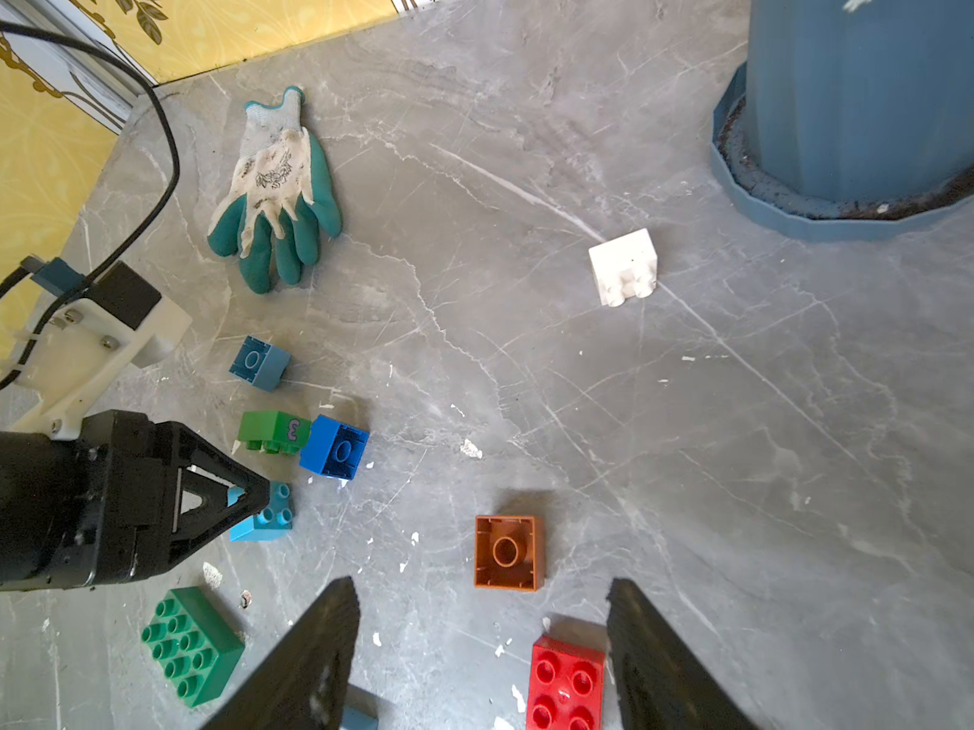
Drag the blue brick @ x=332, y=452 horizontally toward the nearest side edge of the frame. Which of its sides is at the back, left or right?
right
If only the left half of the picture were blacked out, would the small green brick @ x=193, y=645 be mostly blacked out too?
yes
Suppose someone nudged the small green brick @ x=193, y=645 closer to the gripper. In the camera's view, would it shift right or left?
right
